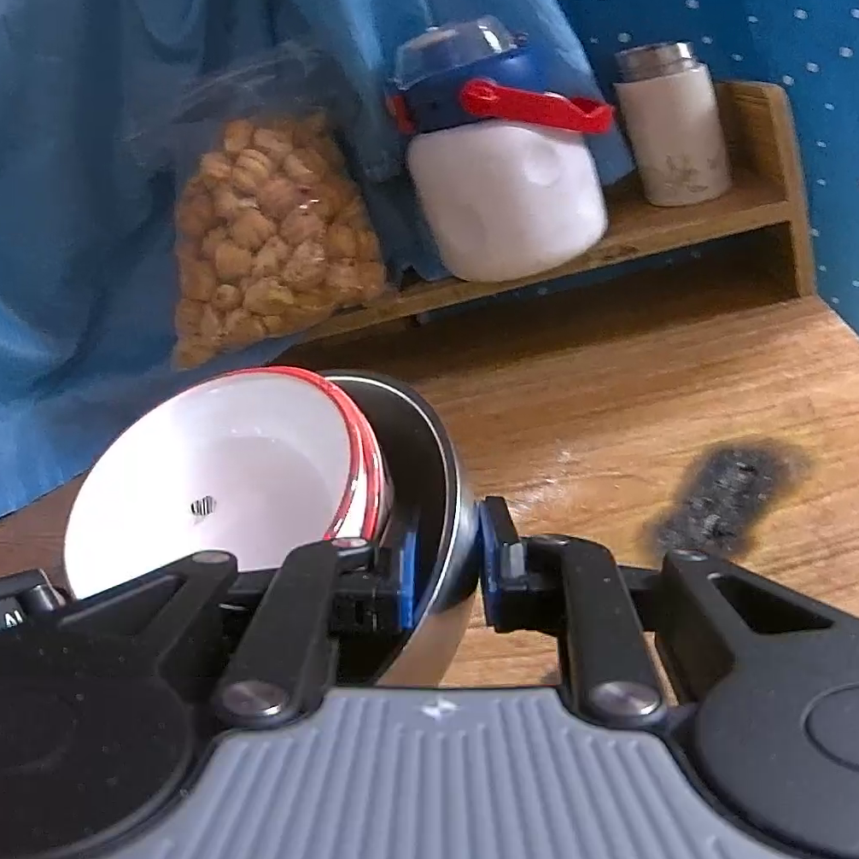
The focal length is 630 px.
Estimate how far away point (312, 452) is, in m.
0.148
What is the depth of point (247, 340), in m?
0.422
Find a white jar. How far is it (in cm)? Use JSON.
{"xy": [511, 198], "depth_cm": 35.4}
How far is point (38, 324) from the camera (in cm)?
50.7
